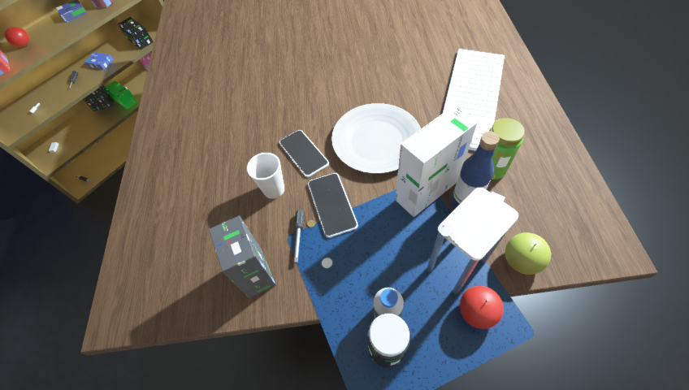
the surface at 439,320 depth: 72.3 cm
farther from camera (the box located at 433,159 vs the cup located at 264,170): The cup
the surface at 669,143 depth value: 174.1 cm
depth to the key located at 447,231: 60.4 cm
